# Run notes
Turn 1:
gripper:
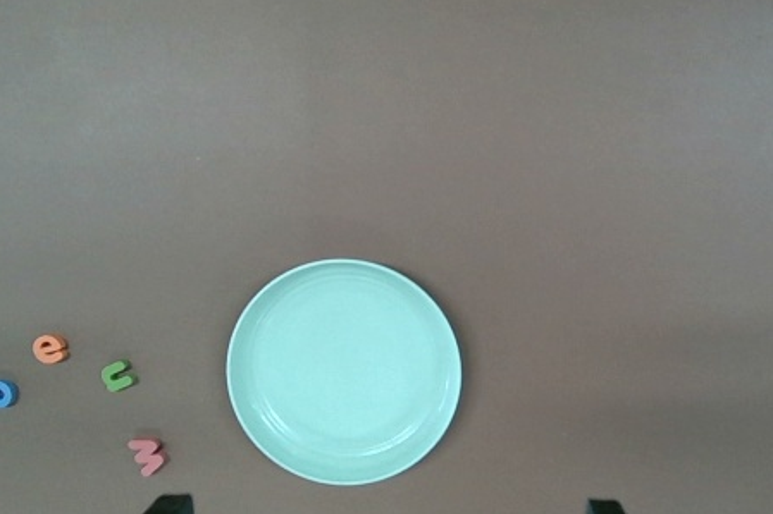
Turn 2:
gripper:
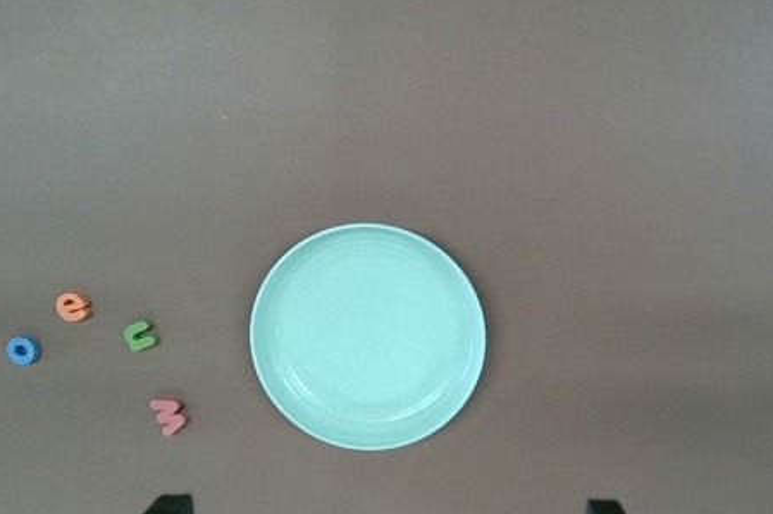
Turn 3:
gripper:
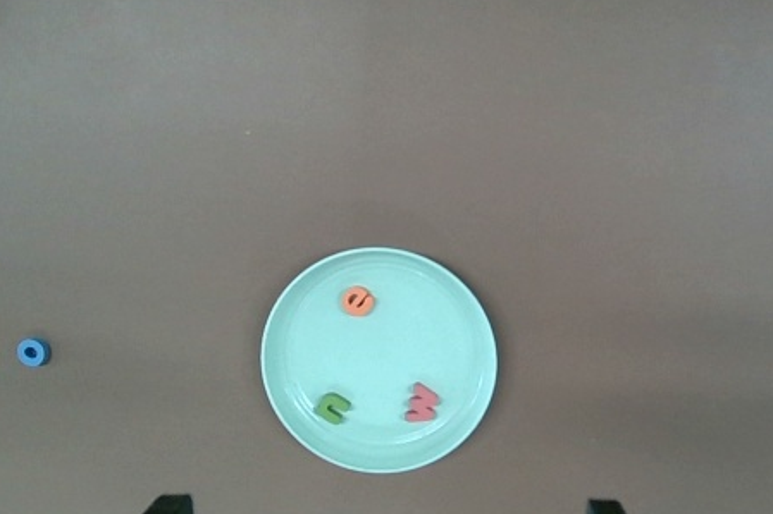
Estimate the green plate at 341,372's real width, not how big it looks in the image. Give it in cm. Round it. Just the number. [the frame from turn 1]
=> 20
